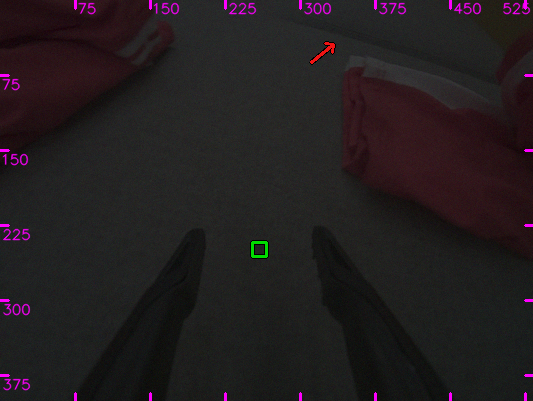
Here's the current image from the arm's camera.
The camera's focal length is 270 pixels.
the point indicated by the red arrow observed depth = 30.8 centimeters
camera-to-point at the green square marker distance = 13.4 centimeters
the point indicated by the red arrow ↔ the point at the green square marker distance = 27.4 centimeters
